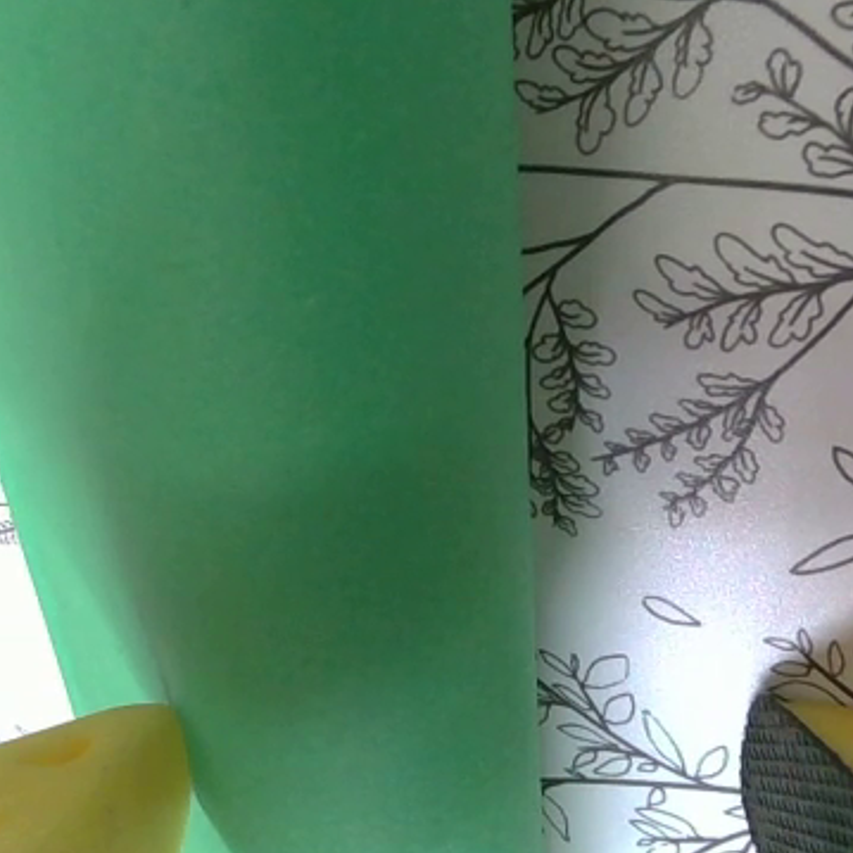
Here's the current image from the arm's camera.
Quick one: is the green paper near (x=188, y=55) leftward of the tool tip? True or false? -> true
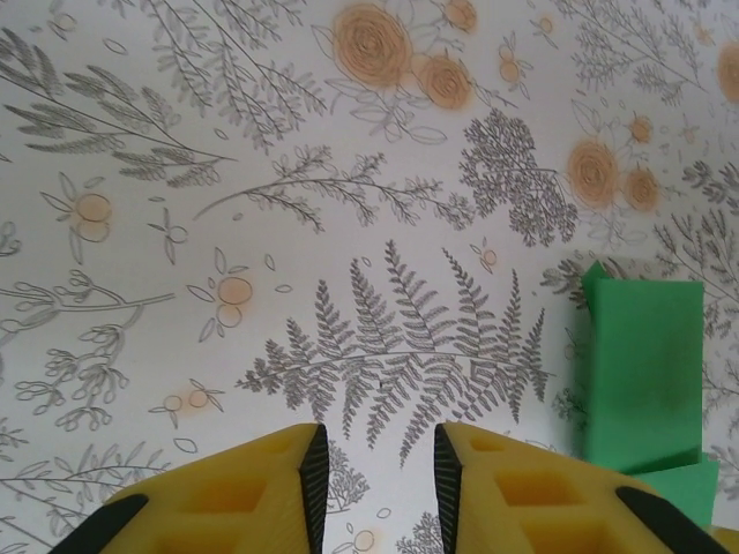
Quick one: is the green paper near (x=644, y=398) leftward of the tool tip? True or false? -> false
